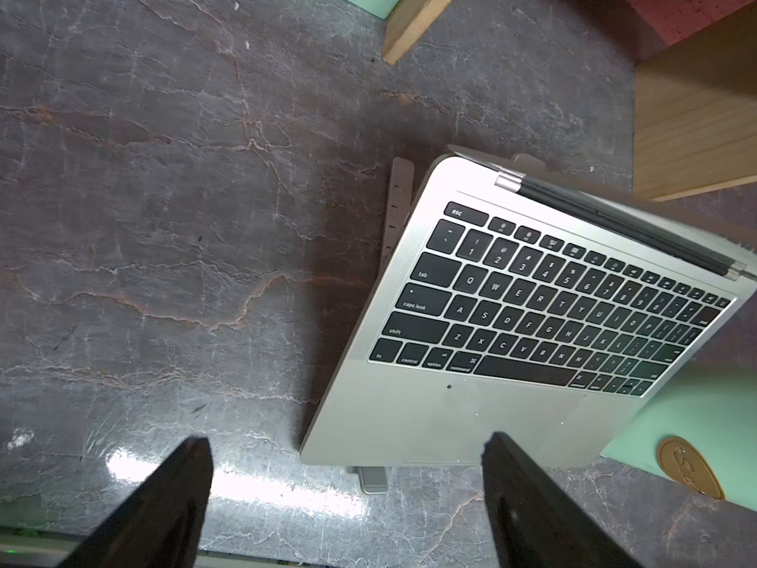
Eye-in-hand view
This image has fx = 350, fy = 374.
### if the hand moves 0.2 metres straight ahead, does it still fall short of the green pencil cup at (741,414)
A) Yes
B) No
B)

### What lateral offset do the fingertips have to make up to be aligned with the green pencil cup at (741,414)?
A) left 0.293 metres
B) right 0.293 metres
B)

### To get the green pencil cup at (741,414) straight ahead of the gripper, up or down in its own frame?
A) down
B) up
A)

